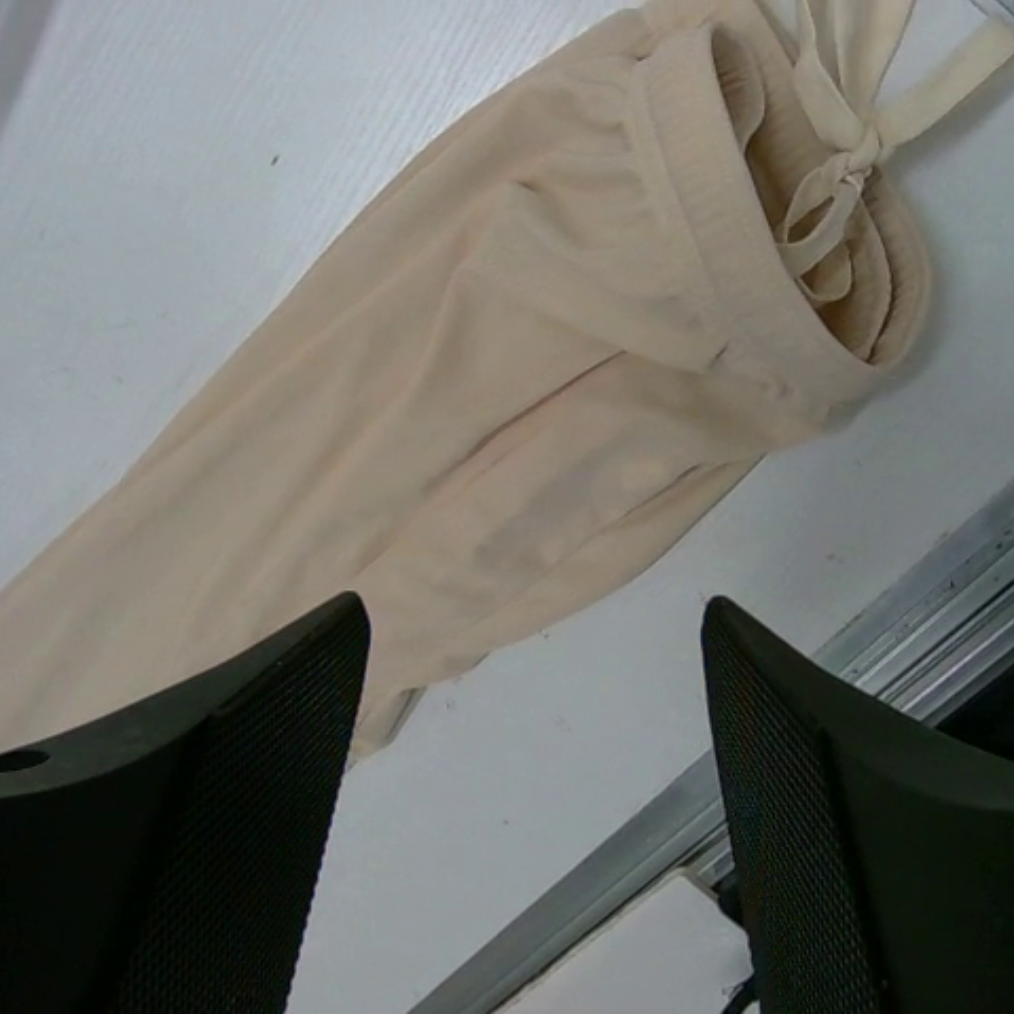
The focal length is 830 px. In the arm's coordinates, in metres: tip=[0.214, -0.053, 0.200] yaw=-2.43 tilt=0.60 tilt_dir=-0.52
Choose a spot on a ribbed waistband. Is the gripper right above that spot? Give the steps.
Ribbed waistband: pixel (761, 314)
Spot straight below the gripper: (657, 410)
Offset right in the image ≈ 0.037 m
Offset up in the image ≈ 0.042 m
Image right, in the arm's axes = (cos(yaw), sin(yaw)) = (cos(-2.43), sin(-2.43)) = (-0.757, -0.653)
Image up, in the arm's axes = (-sin(yaw), cos(yaw)) = (0.653, -0.757)
Move = offset right * image right + offset up * image up = 0.037 * (-0.757, -0.653) + 0.042 * (0.653, -0.757) = (-0.001, -0.056) m
New position = tip + move = (0.214, -0.053) + (-0.001, -0.056) = (0.213, -0.109) m
Distance to move = sqrt((-0.001)^2 + (-0.056)^2) = 0.056 m
Lined up (within 0.02 m)? 0.056 >= 0.02, so no
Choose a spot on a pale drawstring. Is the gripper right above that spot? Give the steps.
Pale drawstring: pixel (849, 34)
Spot straight below the gripper: (657, 410)
Offset right in the image ≈ 0.059 m
Offset up in the image ≈ 0.129 m
Image right, in the arm's axes = (cos(yaw), sin(yaw)) = (cos(-2.43), sin(-2.43)) = (-0.757, -0.653)
Image up, in the arm's axes = (-sin(yaw), cos(yaw)) = (0.653, -0.757)
Move = offset right * image right + offset up * image up = 0.059 * (-0.757, -0.653) + 0.129 * (0.653, -0.757) = (0.040, -0.136) m
New position = tip + move = (0.214, -0.053) + (0.040, -0.136) = (0.254, -0.189) m
Distance to move = sqrt(0.040^2 + (-0.136)^2) = 0.142 m
Lined up (within 0.02 m)? 0.142 >= 0.02, so no
